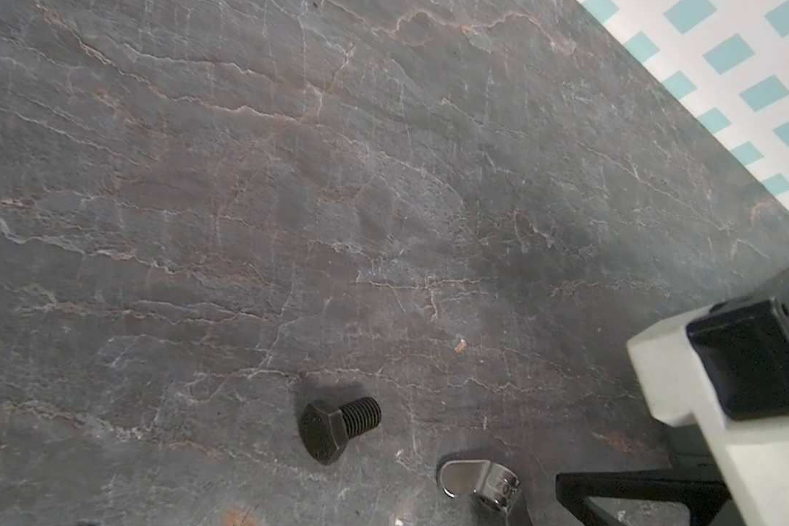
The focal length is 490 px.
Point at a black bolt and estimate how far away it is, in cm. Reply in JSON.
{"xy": [328, 427], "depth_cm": 19.4}
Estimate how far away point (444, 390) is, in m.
0.251
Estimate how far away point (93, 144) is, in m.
0.200
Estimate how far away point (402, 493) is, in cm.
22.4
